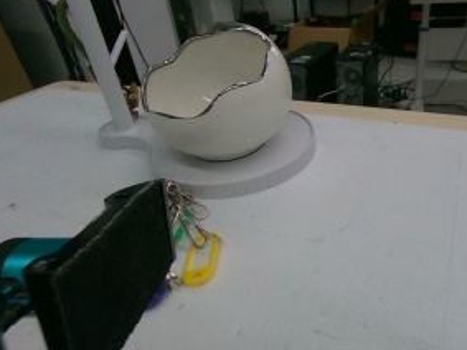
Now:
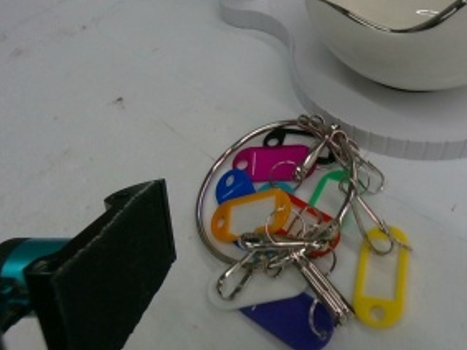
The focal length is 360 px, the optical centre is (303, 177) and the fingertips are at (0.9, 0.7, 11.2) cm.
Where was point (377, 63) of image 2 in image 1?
[196, 143]
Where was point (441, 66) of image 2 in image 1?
[228, 134]
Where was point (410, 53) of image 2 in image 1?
[209, 130]
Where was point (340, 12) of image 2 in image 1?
[165, 116]
